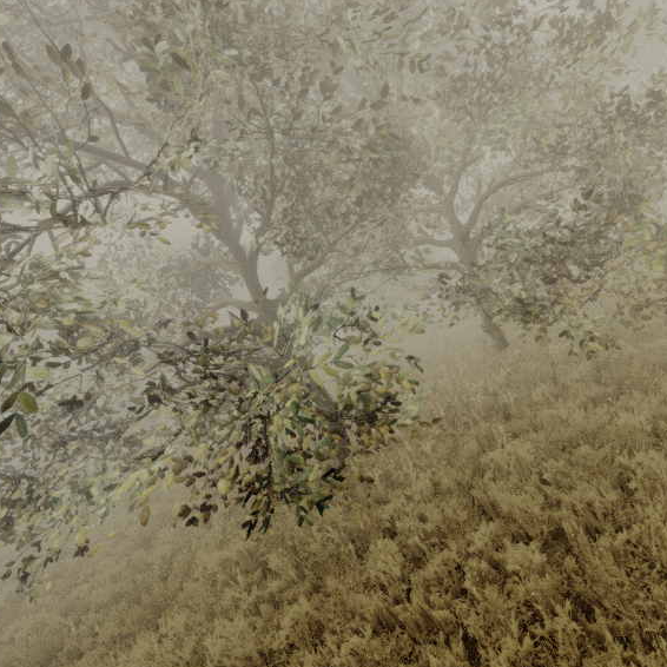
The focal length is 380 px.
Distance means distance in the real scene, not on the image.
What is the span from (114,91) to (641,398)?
9.42 metres

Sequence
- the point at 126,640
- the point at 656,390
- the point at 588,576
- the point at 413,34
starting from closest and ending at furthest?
1. the point at 588,576
2. the point at 413,34
3. the point at 656,390
4. the point at 126,640

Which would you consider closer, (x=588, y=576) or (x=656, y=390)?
(x=588, y=576)

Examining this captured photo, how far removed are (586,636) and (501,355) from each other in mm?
7564

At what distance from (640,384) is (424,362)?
876 cm

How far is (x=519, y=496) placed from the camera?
16.5 feet

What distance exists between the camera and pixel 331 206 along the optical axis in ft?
26.4

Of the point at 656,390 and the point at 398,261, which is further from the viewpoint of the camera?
the point at 398,261

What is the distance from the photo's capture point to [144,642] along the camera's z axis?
5.65 metres

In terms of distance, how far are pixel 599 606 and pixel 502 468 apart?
2448 millimetres

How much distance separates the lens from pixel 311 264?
960 centimetres

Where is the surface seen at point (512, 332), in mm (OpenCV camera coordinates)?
(6360, -50, 13276)

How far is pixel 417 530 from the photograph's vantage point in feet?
18.6

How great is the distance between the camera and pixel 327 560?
244 inches

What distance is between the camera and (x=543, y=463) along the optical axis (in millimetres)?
5712

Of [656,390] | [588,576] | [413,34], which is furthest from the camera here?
[656,390]

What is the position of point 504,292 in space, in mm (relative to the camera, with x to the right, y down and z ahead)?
(3387, -817, 7328)

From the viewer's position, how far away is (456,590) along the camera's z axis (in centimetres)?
466

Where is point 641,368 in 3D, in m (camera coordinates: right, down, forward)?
(5.55, 0.61, 6.70)

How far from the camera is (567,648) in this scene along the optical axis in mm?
3397

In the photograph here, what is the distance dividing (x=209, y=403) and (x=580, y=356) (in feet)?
26.6

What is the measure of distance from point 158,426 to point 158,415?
0.56ft

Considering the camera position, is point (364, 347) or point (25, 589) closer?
point (364, 347)
